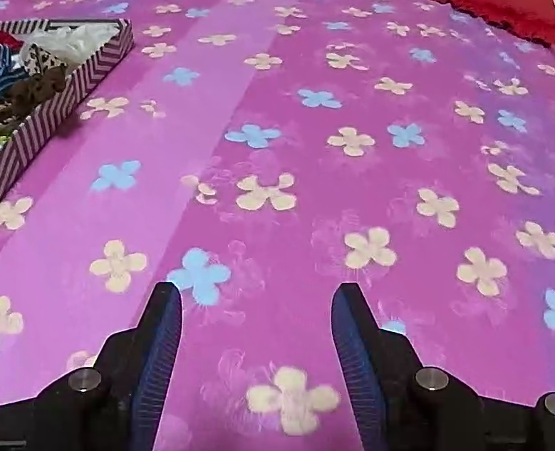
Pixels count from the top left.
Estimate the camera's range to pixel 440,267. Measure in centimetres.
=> 28.6
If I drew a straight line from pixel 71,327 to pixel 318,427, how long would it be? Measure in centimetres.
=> 15.0
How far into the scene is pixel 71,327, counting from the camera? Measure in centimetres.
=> 23.6
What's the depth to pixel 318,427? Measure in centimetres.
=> 21.0
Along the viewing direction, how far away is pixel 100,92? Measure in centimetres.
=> 41.3
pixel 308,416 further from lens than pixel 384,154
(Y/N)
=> N.
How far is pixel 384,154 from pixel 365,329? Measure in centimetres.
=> 29.3
